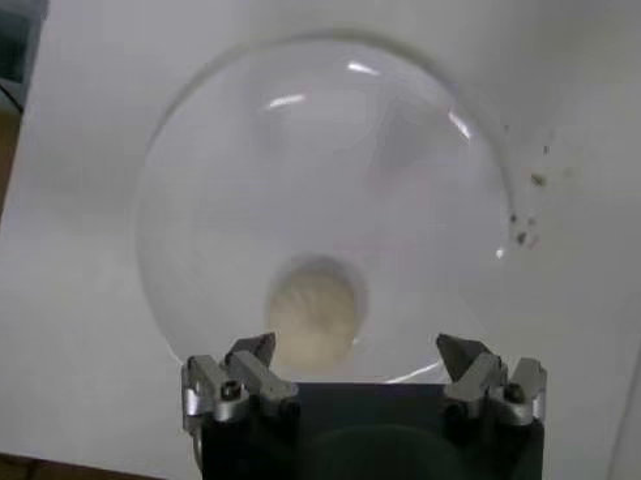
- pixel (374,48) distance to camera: 37 centimetres
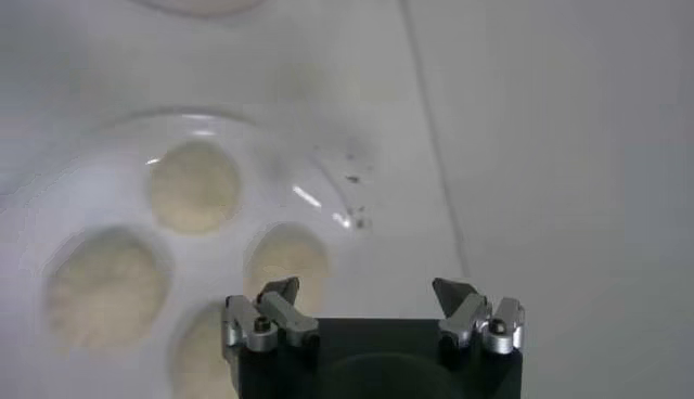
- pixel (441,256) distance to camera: 46 centimetres
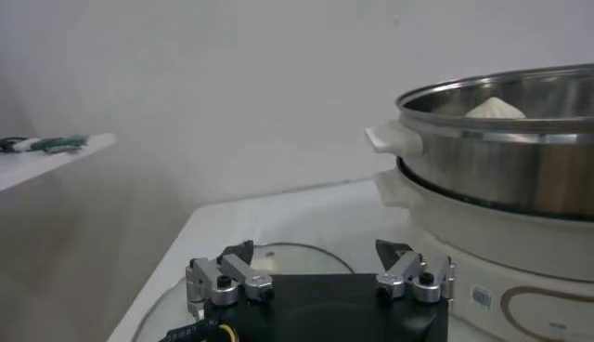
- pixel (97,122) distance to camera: 65 centimetres
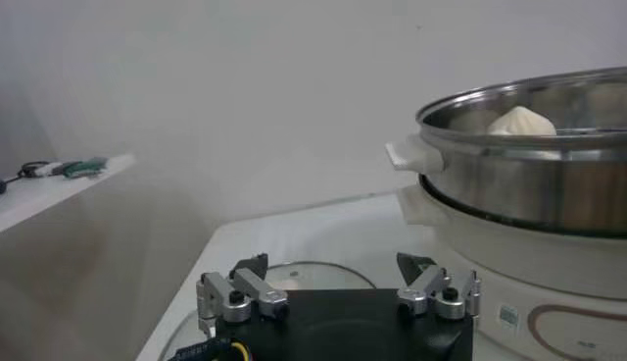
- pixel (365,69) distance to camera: 63 centimetres
